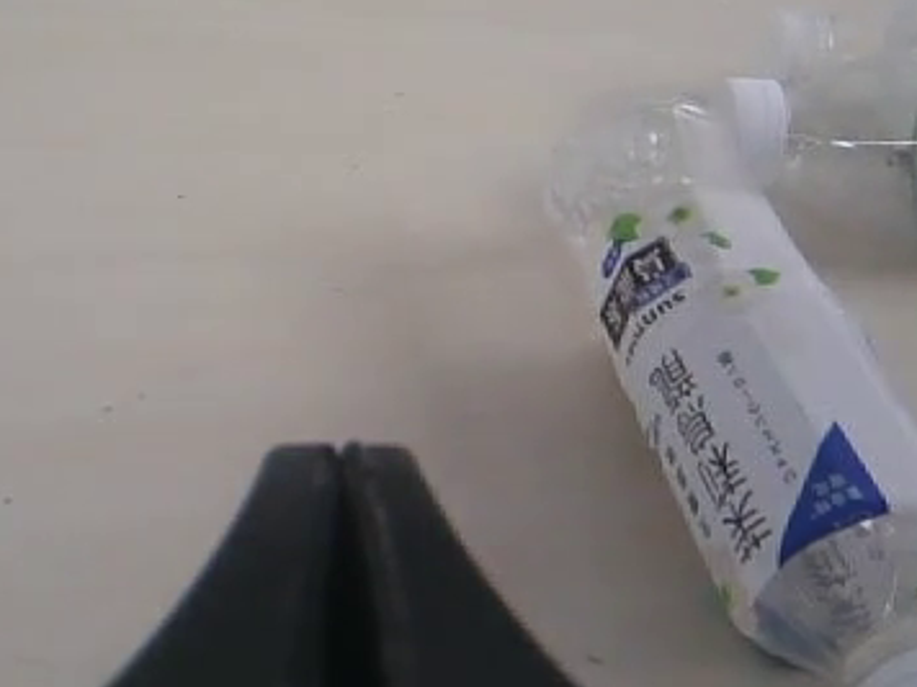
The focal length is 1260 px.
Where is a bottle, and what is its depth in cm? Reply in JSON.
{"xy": [843, 541], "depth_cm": 29.6}
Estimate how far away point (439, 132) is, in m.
0.513
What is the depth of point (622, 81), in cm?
55.7
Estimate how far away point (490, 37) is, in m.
0.583
